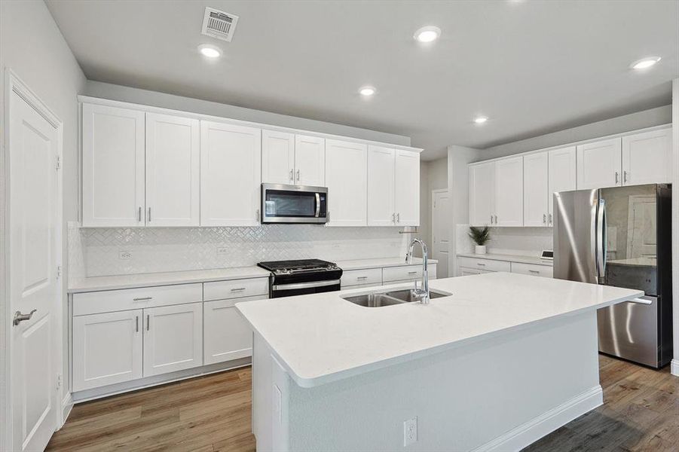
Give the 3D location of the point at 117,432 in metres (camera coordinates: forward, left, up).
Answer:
(2.22, 1.47, -1.37)

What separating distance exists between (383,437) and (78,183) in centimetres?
296

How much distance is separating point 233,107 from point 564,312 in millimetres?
3505

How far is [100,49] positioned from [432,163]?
573cm

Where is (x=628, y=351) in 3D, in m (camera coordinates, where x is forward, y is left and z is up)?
(3.37, -2.91, -1.26)

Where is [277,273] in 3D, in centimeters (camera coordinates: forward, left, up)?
(324, 60, -46)

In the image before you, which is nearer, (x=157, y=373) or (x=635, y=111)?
(x=157, y=373)

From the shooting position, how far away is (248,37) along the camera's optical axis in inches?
93.3

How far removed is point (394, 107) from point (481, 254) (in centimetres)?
298

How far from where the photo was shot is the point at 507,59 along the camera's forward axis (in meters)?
2.67

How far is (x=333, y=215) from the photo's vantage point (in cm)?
399

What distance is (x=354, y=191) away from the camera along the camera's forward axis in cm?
414

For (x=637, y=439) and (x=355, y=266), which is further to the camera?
(x=355, y=266)

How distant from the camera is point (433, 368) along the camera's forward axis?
5.52 feet

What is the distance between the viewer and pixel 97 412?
246cm

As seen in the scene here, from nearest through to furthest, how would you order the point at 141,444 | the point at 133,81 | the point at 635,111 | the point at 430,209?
1. the point at 141,444
2. the point at 133,81
3. the point at 635,111
4. the point at 430,209

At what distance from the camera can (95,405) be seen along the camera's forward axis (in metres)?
2.55

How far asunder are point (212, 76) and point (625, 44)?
327 centimetres

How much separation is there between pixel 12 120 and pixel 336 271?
8.72 feet

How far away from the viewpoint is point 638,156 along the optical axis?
3627mm

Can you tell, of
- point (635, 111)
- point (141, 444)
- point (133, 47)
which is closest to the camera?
point (141, 444)

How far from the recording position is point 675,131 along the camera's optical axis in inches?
121

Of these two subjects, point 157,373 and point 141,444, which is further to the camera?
point 157,373
